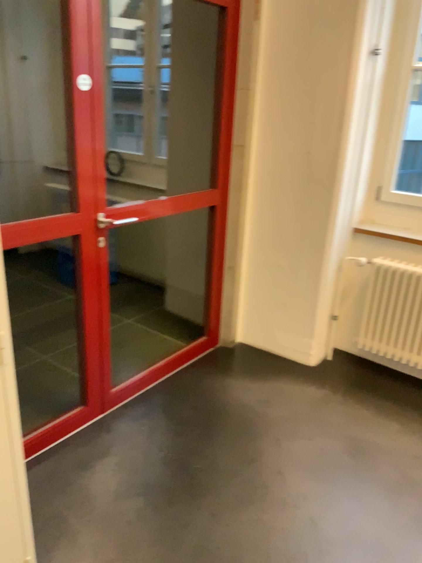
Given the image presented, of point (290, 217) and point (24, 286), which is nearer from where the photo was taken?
point (290, 217)

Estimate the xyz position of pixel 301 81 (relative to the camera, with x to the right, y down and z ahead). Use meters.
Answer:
(0.50, -1.07, 2.61)

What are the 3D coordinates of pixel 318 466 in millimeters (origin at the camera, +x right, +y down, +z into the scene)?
(509, 895, 2209)

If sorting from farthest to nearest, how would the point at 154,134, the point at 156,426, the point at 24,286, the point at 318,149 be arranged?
the point at 24,286 > the point at 154,134 > the point at 318,149 > the point at 156,426

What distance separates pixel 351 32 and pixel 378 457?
212 centimetres

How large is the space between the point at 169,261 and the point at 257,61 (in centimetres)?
160

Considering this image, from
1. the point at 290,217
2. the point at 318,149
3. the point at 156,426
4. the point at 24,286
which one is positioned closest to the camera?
the point at 156,426

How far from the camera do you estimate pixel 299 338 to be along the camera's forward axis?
306 cm

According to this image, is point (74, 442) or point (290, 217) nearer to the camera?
point (74, 442)

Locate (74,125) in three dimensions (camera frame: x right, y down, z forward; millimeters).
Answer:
(-562, -622, 1954)

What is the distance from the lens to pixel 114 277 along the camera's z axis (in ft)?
13.9

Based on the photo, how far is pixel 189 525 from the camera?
1866 millimetres

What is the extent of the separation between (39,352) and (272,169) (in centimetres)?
188

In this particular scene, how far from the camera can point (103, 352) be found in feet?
7.77

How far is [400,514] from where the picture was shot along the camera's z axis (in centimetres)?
198

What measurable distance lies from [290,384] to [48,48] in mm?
3644

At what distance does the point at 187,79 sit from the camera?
3145 millimetres

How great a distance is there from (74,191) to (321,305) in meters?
1.66

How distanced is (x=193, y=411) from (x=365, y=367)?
49.0 inches

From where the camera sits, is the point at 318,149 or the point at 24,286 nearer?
the point at 318,149

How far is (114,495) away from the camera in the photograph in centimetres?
198

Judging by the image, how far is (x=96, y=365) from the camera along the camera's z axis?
2.38 m

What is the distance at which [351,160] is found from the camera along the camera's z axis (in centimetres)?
281
